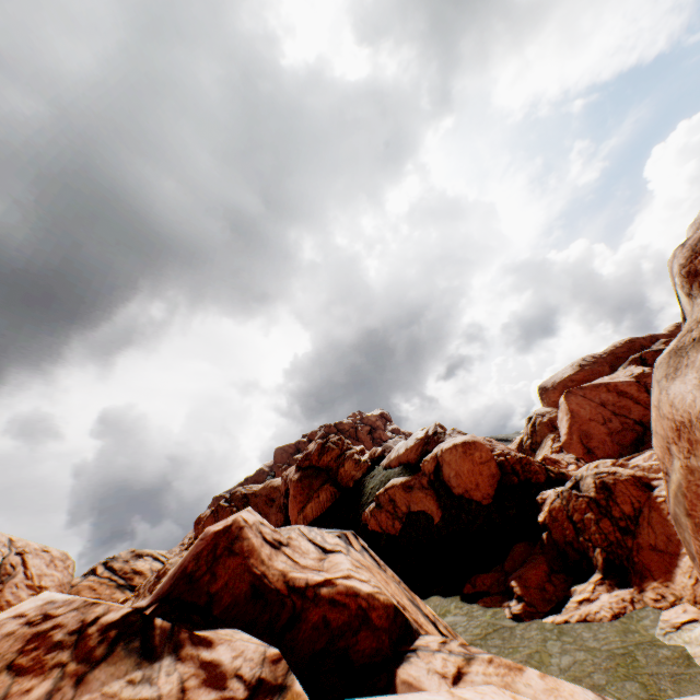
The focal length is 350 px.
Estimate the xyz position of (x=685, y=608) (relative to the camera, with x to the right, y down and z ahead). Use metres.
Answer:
(13.52, 10.43, 14.12)

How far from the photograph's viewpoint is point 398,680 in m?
8.70

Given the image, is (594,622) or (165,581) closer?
(165,581)

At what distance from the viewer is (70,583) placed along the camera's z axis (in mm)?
65438

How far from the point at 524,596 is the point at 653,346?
61.4 metres

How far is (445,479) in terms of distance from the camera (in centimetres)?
2978

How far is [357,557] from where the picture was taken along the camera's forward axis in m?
13.5

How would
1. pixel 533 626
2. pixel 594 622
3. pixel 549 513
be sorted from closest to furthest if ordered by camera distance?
pixel 594 622 < pixel 533 626 < pixel 549 513

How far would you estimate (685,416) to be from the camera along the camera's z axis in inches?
255

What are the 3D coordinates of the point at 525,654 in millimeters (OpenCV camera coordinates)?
(7328, 12715, 14609)

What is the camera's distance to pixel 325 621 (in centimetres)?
949

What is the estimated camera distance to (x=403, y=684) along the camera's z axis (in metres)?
8.61

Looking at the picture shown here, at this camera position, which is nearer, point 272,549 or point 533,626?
point 272,549

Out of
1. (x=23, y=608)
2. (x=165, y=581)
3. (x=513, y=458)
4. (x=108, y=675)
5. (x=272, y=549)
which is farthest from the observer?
(x=513, y=458)

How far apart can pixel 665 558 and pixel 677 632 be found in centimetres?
424

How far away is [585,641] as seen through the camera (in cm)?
1429

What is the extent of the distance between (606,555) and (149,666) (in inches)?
829

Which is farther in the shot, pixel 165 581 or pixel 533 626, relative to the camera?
pixel 533 626

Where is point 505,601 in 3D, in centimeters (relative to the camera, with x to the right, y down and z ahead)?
(843, 1358, 1894)

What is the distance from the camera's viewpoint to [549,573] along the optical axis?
1950 cm

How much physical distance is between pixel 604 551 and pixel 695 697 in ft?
34.3

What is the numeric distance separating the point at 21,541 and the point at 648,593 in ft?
286

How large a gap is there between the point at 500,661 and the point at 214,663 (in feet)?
24.5
